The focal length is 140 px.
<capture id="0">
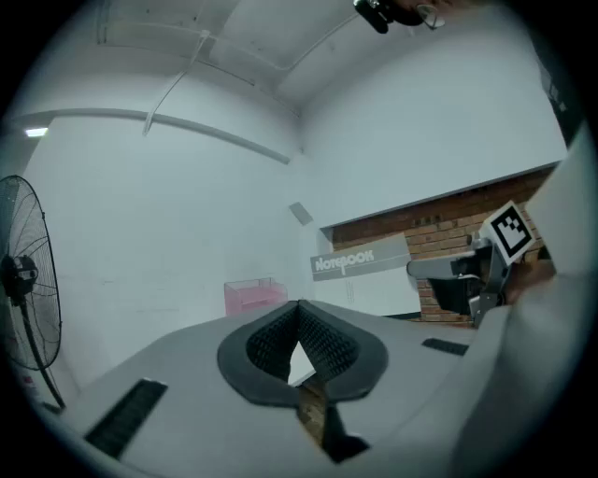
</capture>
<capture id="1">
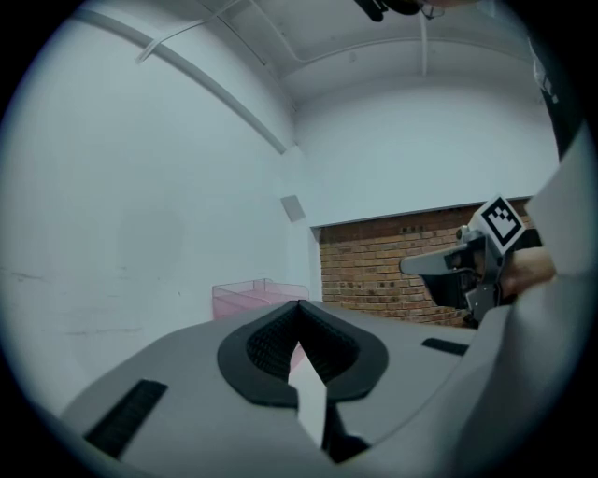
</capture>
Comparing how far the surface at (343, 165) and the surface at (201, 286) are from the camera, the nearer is the surface at (201, 286).
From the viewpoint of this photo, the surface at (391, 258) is 95 centimeters away.
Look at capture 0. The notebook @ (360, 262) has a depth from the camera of 25 centimeters.
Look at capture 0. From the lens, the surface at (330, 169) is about 113 centimeters away.
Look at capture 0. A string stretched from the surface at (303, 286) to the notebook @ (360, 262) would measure 101 centimeters.
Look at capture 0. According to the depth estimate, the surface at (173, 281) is 60 centimeters from the camera.
